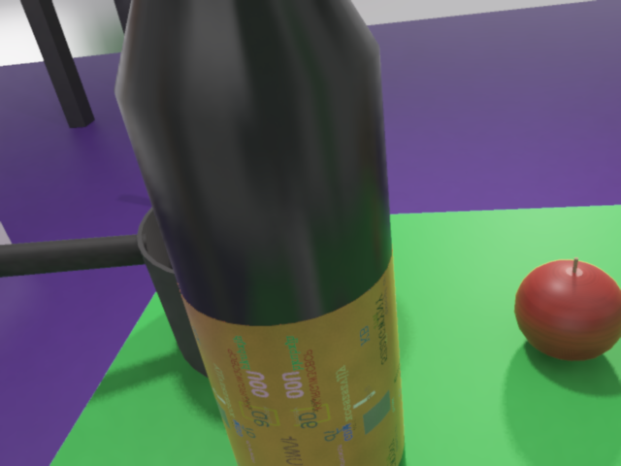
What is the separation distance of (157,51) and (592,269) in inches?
11.61

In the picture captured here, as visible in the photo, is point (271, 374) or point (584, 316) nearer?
point (271, 374)

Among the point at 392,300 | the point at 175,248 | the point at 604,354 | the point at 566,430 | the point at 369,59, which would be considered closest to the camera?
the point at 369,59

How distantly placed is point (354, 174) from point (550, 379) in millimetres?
247

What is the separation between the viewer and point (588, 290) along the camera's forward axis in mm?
318

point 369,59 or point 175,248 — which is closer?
point 369,59

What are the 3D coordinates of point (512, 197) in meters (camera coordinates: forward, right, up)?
(1.809, 0.685, 0.120)

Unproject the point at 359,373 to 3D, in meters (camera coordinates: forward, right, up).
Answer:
(0.205, 0.019, -0.054)

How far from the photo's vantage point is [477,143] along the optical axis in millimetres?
2213

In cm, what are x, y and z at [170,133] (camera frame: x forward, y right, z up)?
(15.1, -3.9, 2.8)

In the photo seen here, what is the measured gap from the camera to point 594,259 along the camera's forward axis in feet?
1.42

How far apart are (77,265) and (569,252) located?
0.38 metres

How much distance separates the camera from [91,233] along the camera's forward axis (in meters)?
2.00

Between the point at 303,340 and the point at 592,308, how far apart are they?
0.21m

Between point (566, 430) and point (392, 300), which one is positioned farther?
point (566, 430)

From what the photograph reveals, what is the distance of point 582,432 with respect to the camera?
0.998ft

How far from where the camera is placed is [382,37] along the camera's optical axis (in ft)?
13.21

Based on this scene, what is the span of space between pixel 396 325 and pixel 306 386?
0.165 feet

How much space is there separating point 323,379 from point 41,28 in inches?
126.24

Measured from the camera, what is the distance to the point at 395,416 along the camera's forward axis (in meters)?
0.24

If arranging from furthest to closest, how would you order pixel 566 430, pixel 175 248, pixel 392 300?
pixel 566 430, pixel 392 300, pixel 175 248

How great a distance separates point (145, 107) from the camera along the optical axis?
0.493 feet

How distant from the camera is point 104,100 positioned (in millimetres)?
3563
